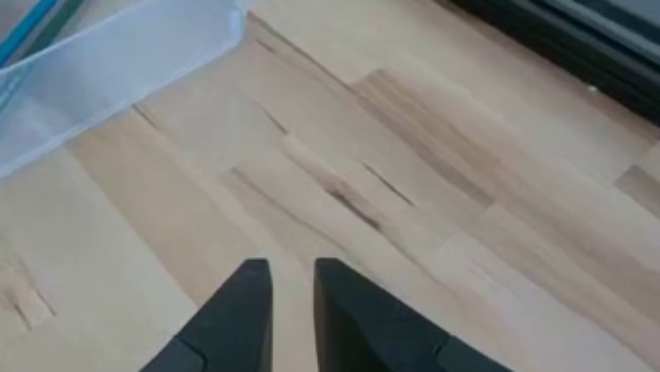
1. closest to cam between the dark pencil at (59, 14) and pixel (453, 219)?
pixel (453, 219)
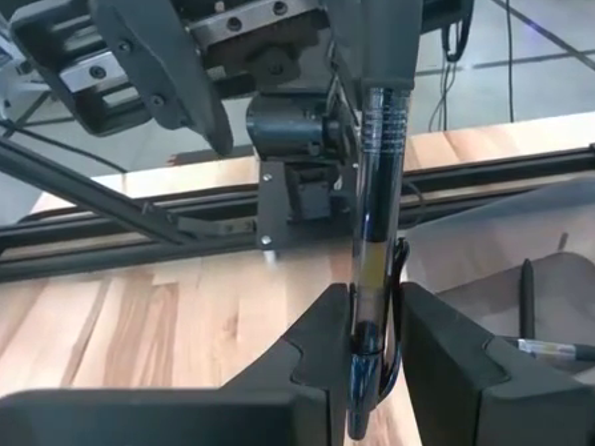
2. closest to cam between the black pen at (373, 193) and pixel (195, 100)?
the black pen at (373, 193)
